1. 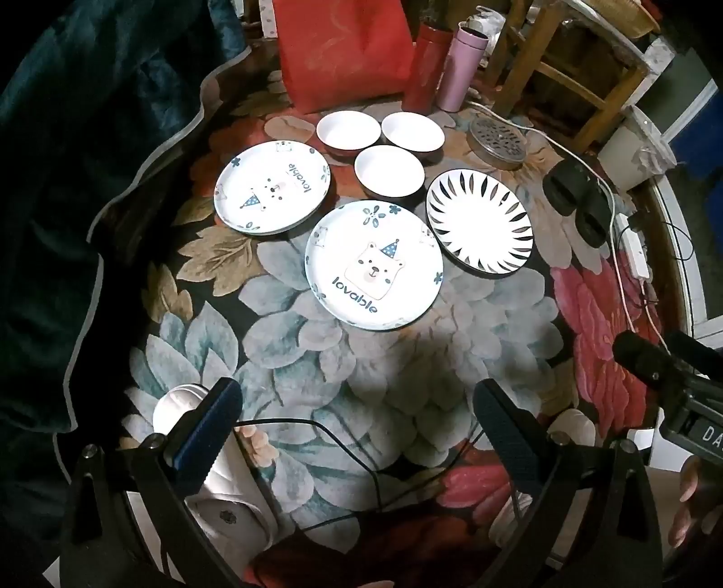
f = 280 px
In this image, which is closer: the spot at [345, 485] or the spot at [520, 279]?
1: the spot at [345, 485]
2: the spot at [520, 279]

1

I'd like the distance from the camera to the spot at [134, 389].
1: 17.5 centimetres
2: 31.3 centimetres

2

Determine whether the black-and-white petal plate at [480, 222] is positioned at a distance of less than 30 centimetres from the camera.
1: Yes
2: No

2

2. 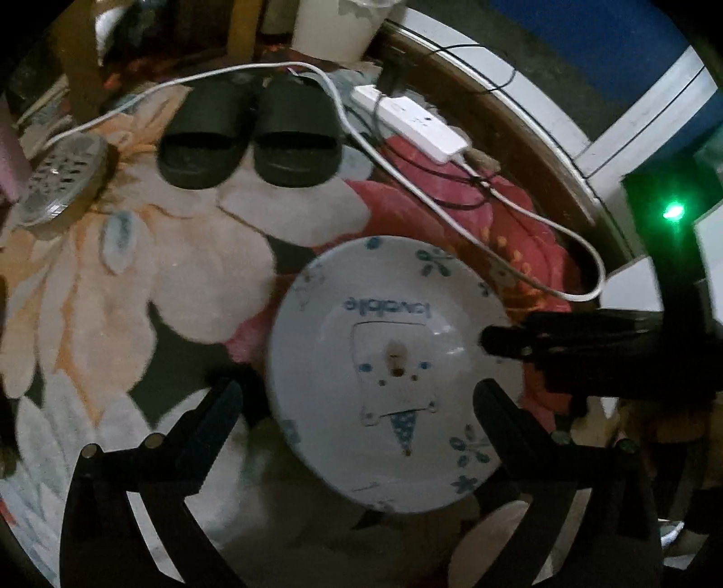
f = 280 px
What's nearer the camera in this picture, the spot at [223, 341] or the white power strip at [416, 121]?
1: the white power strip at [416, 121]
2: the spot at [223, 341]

2

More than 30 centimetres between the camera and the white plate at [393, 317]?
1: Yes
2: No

2

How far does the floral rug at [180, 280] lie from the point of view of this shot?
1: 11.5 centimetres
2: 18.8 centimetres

2

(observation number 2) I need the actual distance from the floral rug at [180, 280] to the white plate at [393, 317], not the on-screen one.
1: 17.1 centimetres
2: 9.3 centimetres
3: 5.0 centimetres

1

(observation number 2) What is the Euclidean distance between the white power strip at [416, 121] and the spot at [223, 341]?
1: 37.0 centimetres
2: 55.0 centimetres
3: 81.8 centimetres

1

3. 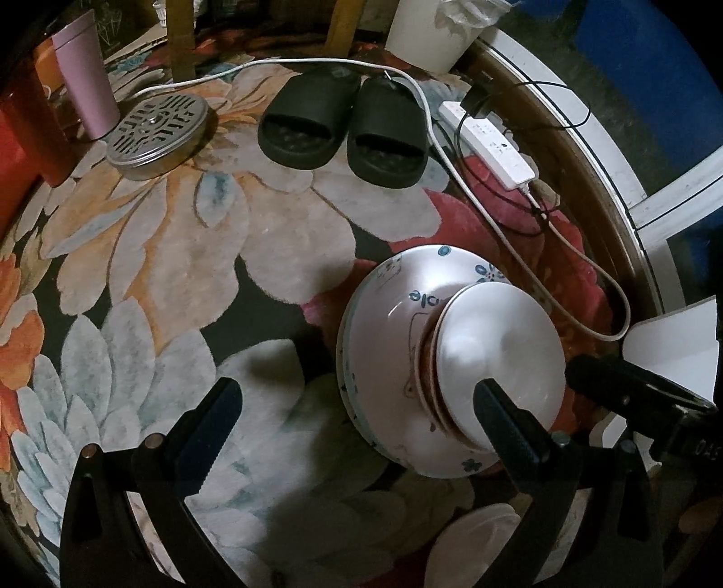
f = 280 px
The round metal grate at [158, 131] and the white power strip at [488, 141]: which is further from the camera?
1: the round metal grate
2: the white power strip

2

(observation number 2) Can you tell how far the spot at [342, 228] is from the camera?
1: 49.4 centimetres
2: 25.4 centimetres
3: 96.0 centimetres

2

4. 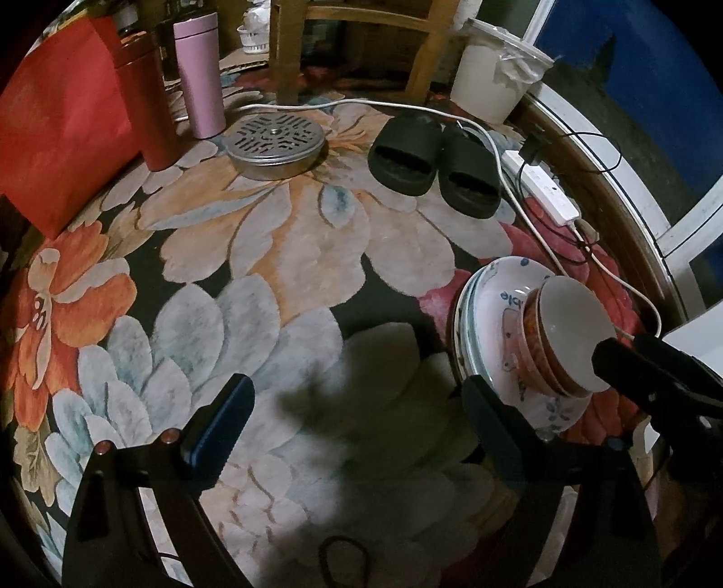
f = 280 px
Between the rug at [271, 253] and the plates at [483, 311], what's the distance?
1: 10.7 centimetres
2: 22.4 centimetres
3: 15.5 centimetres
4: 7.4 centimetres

2

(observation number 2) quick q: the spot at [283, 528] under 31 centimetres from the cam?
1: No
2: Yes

2

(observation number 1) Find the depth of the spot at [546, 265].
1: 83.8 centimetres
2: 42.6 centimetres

2

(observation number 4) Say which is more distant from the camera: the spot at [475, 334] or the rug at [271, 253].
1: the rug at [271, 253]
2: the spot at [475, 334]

1

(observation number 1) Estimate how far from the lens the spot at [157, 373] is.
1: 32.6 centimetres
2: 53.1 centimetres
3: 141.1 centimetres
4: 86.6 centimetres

1

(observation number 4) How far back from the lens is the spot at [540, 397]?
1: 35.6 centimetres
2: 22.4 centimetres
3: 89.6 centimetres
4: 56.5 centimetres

2

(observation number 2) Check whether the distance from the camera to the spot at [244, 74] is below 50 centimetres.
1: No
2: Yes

2

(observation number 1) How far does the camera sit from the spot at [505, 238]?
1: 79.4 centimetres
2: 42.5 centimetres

2

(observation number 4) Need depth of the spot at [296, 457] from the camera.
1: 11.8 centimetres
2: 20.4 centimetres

2

